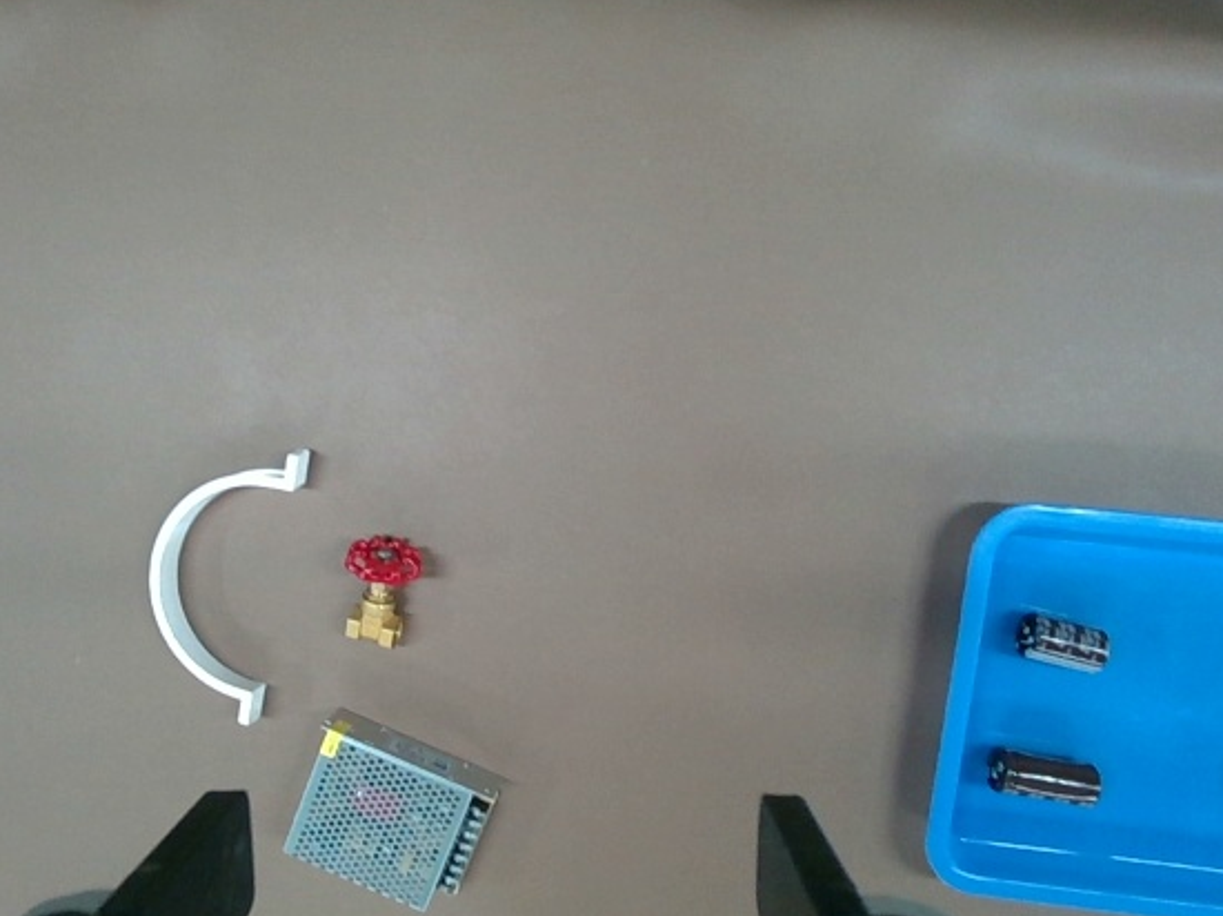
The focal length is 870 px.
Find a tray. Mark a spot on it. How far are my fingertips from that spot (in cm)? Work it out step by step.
Where the fingertips would meet: pixel (504, 842), depth ≈ 16.4 cm
Tray: pixel (1130, 710), depth ≈ 57.7 cm
Forward = object depth − fingertip depth = 57.7 − 16.4 = 41.3 cm
Right of the fingertips ≈ 39.7 cm
Down from the fingertips ≈ 6.9 cm
Straight-line distance = √(forward² + right² + down²) = √(41.3² + 39.7² + 6.9²) = 57.7 cm
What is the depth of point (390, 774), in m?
0.596
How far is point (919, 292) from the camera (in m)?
0.560
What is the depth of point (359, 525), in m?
0.612
